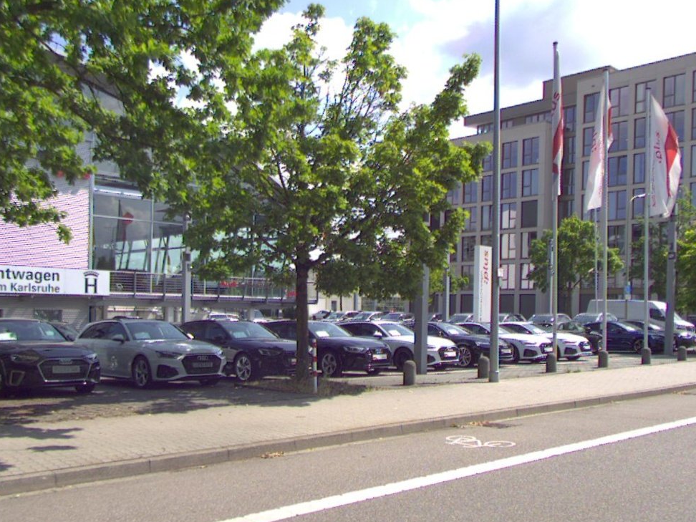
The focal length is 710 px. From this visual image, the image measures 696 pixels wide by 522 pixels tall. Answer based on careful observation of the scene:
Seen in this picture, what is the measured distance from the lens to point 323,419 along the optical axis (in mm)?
9540

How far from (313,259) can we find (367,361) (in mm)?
4009

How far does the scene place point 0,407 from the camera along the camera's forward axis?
9.70 m

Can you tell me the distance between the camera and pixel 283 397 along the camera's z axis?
11521mm

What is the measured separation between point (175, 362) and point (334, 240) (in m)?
3.86

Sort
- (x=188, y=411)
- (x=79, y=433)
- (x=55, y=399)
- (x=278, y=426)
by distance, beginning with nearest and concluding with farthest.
(x=79, y=433)
(x=278, y=426)
(x=188, y=411)
(x=55, y=399)

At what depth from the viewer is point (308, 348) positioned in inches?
554

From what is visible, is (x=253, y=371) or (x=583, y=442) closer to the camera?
(x=583, y=442)

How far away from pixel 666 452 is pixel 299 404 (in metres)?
4.95

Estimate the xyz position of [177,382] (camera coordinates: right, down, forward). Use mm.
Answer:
(-3724, 2525, 15011)

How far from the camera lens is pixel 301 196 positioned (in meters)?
11.9

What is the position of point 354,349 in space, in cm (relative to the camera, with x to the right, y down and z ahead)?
(13, 207, 1722)

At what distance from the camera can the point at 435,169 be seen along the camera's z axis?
13517mm

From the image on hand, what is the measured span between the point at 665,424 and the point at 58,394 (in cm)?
974

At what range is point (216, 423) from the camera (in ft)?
29.3

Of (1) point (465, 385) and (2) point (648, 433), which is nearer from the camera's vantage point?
(2) point (648, 433)

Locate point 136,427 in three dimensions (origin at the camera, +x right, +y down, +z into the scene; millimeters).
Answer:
(-2568, 1939, 8278)

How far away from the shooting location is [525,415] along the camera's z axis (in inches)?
459

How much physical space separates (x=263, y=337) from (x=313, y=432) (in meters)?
7.60

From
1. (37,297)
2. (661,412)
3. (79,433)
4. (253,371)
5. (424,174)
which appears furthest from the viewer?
(37,297)

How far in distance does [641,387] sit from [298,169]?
865cm

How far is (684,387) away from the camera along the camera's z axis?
17.0m

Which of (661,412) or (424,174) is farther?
(424,174)
